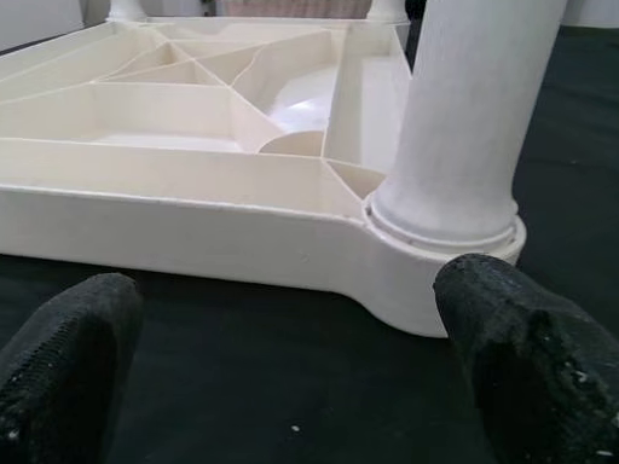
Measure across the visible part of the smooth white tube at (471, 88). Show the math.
True size: about 3.6 cm
Opposite edges: (414, 74), (533, 104)
Size in pixels = sqrt((533 - 414)^2 + (104 - 74)^2) = 123 px
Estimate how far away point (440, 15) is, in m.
0.14
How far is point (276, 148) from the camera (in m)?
0.23
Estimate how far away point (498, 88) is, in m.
0.14
